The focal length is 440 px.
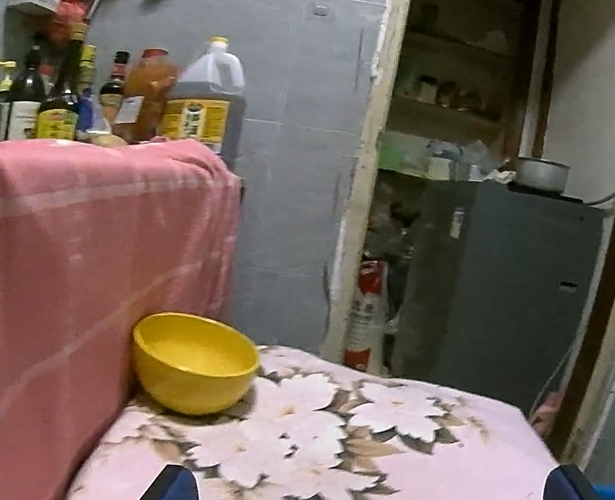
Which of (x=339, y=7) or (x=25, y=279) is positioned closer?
(x=25, y=279)

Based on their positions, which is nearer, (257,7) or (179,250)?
(179,250)

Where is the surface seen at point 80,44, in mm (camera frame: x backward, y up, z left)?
(-676, 397, 419)

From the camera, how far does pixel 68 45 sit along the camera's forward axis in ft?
2.180

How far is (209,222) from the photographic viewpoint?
1.907 ft

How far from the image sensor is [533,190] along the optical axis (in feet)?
4.233

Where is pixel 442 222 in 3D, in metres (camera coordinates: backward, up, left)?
(-1.444, 0.101, -0.447)

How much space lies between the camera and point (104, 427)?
0.368m

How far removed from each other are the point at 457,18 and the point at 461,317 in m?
1.653

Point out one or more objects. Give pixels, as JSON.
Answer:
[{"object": "yellow bowl", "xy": [195, 363]}]

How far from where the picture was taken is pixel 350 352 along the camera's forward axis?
71.32 inches

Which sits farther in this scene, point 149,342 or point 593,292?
point 593,292

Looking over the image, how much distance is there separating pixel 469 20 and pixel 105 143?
2054 mm

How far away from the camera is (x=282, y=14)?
0.830m

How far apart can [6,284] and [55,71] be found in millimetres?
718

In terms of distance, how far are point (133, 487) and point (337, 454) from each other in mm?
201

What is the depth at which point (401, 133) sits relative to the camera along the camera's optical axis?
2.179 m

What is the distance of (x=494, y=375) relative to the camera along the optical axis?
1.295 m
